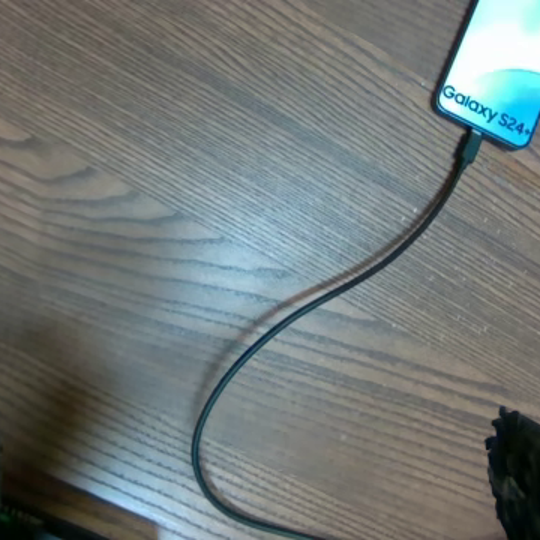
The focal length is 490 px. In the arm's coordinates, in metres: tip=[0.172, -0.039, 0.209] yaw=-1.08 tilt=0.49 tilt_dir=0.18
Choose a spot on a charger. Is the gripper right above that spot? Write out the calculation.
Charger: pixel (471, 147)
Where the gripper would land: (172, 325)
Error right in the image ≈ 0.202 m
Error up in the image ≈ 0.122 m
Image right, in the arm's axes = (cos(yaw), sin(yaw)) = (cos(-1.08), sin(-1.08)) = (0.471, -0.882)
Image up, in the arm's axes = (-sin(yaw), cos(yaw)) = (0.882, 0.471)
Move = error right · image right + error up · image up = 0.202 · (0.471, -0.882) + 0.122 · (0.882, 0.471) = (0.203, -0.121) m
New position = tip + move = (0.172, -0.039) + (0.203, -0.121) = (0.375, -0.160) m
Distance to move = √(0.203² + (-0.121)²) = 0.236 m
Lined up (within 0.02 m)? 0.236 ≥ 0.02, so no
